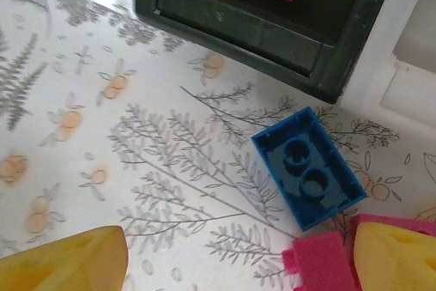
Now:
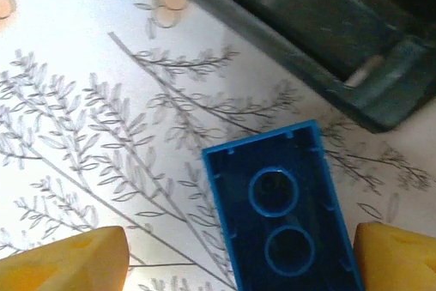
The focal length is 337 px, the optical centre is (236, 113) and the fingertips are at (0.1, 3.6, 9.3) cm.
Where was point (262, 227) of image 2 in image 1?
[293, 174]
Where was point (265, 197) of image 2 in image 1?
[292, 155]
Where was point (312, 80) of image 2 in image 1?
[294, 81]
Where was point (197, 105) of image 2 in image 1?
[235, 117]
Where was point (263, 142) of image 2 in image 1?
[284, 126]
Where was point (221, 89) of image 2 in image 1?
[248, 106]
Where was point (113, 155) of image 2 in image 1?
[188, 153]
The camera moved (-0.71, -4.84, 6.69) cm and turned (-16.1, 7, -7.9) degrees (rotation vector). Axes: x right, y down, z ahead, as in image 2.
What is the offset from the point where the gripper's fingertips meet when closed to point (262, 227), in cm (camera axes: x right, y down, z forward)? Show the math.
Same point in image 1: (293, 174)
Lens distortion: small
Without the rotation = (293, 174) rotated by (16.1, -7, 7.9) degrees = (248, 83)
Disparity in y = 83 - 227 = -144 px
Pixels from centre = 83 - 113 = -30 px
Depth = (focal length * move down - pixels from centre * move ahead) / disparity = (337 * (-4.84) - (-30) * 6.69) / (-144) = (-1631.08 - (-200.7)) / (-144) = -1430.38 / (-144) = 9.9 cm
Right of the camera = (x - centre x) * depth / focal length = (262 - 236) * 9.9 / 337 = 0.8 cm
Down from the camera = (y - centre y) * depth / focal length = (227 - 113) * 9.9 / 337 = 3.3 cm
Offset = (right, down, depth) - fingertips = (0.8, 3.3, 9.9) - (0.1, 3.6, 9.3) = (0.7, -0.3, 0.6) cm
Between the fingers? maybe
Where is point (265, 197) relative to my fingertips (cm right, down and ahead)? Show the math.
Same point in image 1: (292, 155)
Lens distortion: small
Without the rotation = (292, 155) rotated by (16.1, -7, 7.9) degrees = (251, 64)
Disparity in y = 64 - 197 = -133 px
Pixels from centre = 64 - 113 = -49 px
Depth = (focal length * move down - pixels from centre * move ahead) / disparity = (337 * (-4.84) - (-49) * 6.69) / (-133) = (-1631.08 - (-327.81)) / (-133) = -1303.27 / (-133) = 9.8 cm
Right of the camera = (x - centre x) * depth / focal length = (265 - 236) * 9.8 / 337 = 0.8 cm
Down from the camera = (y - centre y) * depth / focal length = (197 - 113) * 9.8 / 337 = 2.4 cm
Offset = (right, down, depth) - fingertips = (0.8, 2.4, 9.8) - (0.1, 3.6, 9.3) = (0.7, -1.2, 0.5) cm
Between the fingers? maybe
